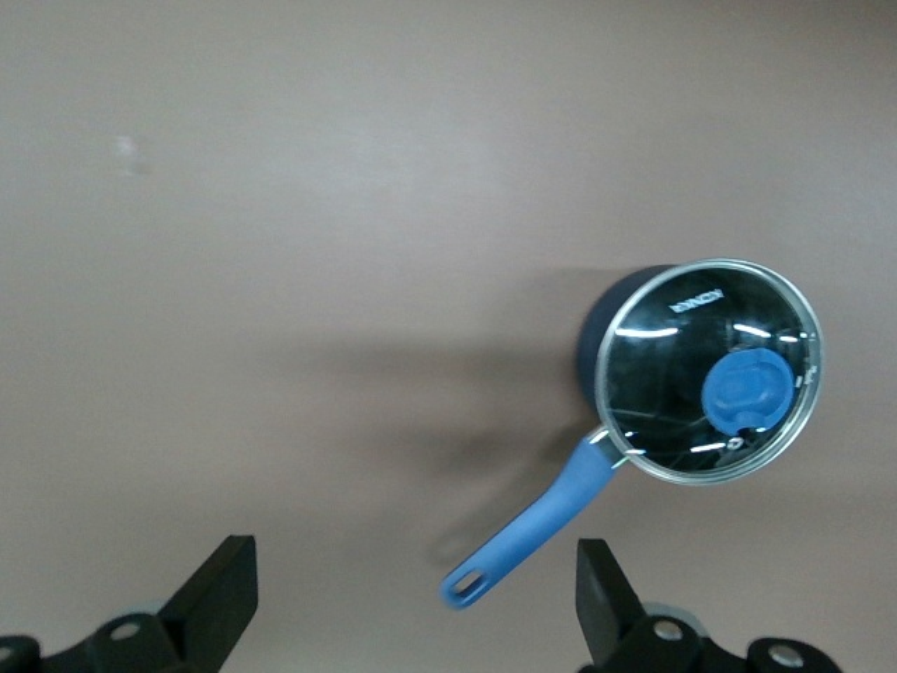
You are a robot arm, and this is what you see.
What offset, measured in the gripper's frame, separates the fingertips from the pot at (x=658, y=352)? [centimeters] -> 15 cm to the right / 4 cm up / 22 cm forward
